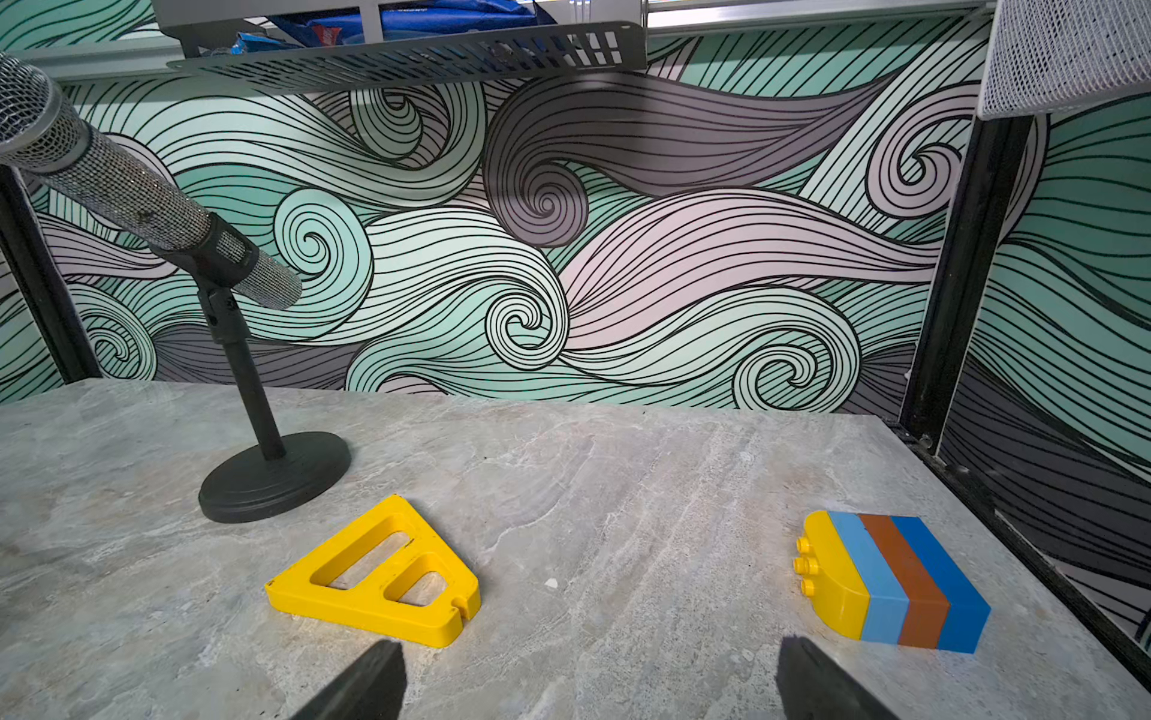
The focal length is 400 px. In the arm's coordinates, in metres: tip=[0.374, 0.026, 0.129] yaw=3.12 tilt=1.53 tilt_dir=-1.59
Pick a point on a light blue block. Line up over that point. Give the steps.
Light blue block: pixel (889, 603)
Going straight down, the gripper lands: below the image
Gap right in the image ≈ 0.148 m
Gap up in the image ≈ 0.066 m
Image right, in the arm's axes = (cos(yaw), sin(yaw)) = (cos(3.12), sin(3.12)) = (-1.000, 0.022)
Image up, in the arm's axes = (-sin(yaw), cos(yaw)) = (-0.022, -1.000)
Move = gap right * image right + gap up * image up = 0.148 * (-1.000, 0.022) + 0.066 * (-0.022, -1.000) = (-0.149, -0.063) m
Target = tip + move = (0.374, 0.026) + (-0.149, -0.063) = (0.225, -0.037) m
Length of the move = sqrt((-0.149)^2 + (-0.063)^2) = 0.162 m
Already lined up (within 0.02 m)? 0.162 >= 0.02, so no
